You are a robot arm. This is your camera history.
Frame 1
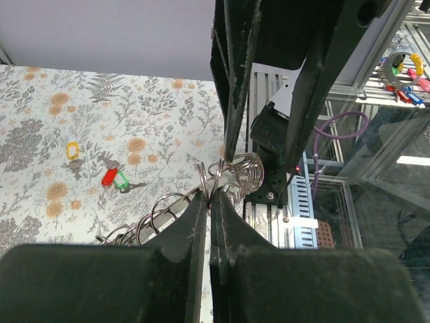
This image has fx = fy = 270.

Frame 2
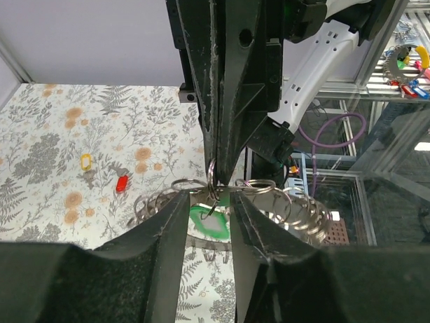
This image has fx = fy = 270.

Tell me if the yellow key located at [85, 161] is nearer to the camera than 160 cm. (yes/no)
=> Yes.
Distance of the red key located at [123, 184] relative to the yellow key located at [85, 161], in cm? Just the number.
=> 12.6
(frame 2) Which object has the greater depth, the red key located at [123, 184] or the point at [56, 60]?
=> point at [56, 60]
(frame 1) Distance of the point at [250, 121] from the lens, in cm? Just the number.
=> 65.9
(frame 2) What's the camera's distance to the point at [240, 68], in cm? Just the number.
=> 14.9
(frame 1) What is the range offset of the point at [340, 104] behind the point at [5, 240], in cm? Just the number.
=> 24.9
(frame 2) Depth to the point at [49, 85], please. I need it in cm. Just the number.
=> 82.5
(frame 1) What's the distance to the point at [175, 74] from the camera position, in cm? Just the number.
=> 79.0
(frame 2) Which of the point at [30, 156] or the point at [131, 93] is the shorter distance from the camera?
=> point at [30, 156]
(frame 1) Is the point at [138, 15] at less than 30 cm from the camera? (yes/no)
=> No.
